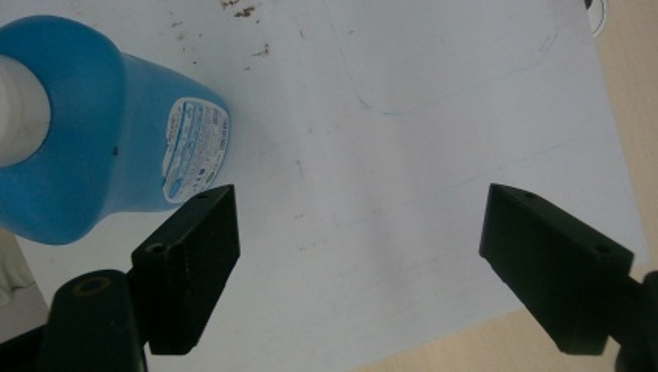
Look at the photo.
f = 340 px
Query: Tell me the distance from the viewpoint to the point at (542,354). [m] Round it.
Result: 0.30 m
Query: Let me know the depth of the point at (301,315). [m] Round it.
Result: 0.28 m
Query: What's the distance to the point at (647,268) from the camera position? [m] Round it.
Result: 0.30 m
